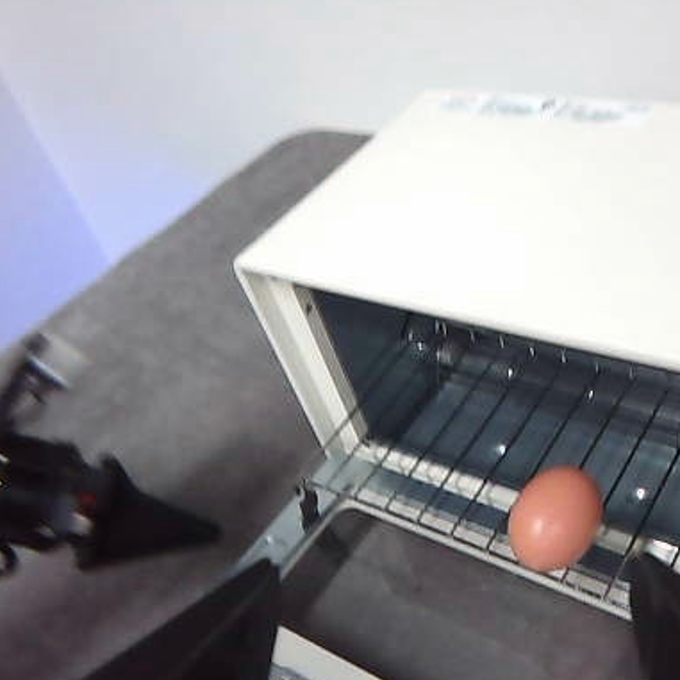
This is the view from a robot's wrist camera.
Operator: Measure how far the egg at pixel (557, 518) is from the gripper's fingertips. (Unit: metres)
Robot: Approximately 0.304 m.
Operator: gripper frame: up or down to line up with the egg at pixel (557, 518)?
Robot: For pointing at the egg at pixel (557, 518), the required vertical shift in the gripper frame is down.
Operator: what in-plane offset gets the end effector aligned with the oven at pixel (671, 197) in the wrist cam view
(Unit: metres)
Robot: I'd say 0.110 m to the right and 0.015 m up.
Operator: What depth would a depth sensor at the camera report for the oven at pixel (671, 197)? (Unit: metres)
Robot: 0.405 m or so.
